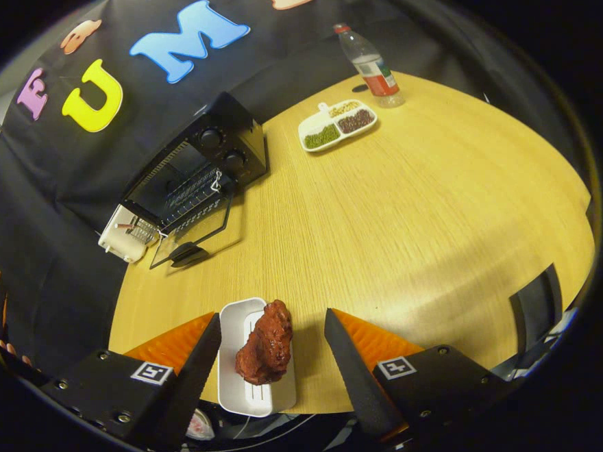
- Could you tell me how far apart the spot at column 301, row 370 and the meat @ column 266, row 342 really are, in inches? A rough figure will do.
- 3in
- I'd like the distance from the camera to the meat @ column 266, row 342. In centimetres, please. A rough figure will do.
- 15cm
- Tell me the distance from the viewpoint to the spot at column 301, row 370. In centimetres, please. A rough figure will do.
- 18cm
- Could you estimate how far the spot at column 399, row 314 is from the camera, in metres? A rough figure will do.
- 0.17m
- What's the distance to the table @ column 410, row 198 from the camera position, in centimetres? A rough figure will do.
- 23cm
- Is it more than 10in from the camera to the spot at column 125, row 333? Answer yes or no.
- yes
